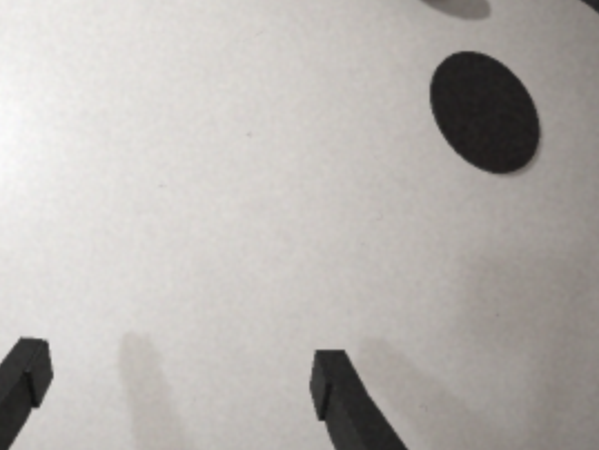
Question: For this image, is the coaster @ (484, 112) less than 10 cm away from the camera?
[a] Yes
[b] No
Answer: b

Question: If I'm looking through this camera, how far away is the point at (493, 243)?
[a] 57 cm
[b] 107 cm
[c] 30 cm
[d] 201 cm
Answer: c

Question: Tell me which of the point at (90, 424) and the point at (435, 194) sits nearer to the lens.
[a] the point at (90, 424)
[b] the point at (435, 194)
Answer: a

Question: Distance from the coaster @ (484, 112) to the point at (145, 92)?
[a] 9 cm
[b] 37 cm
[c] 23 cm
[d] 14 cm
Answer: c

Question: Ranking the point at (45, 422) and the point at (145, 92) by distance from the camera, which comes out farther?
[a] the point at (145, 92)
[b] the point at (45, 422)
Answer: a

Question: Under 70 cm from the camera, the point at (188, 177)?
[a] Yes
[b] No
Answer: a

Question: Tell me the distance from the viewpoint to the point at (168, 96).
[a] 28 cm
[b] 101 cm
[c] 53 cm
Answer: a

